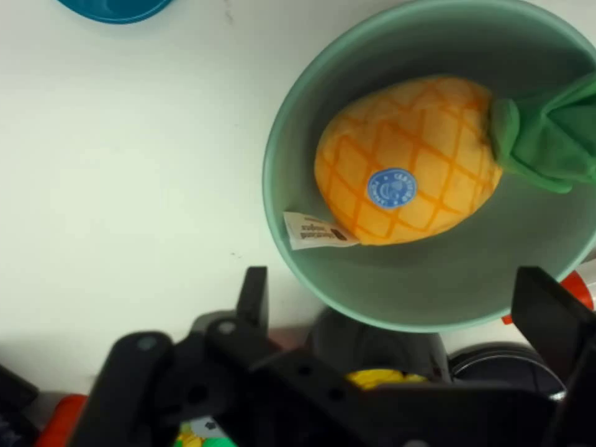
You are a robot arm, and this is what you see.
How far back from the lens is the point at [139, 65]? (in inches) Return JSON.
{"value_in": 11.1}

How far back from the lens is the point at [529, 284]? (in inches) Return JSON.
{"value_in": 5.8}

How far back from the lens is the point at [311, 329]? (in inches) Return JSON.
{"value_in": 13.9}

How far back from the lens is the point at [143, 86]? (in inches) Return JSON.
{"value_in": 11.3}

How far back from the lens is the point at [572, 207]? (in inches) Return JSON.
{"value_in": 9.1}

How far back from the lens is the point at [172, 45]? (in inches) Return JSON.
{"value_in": 10.8}

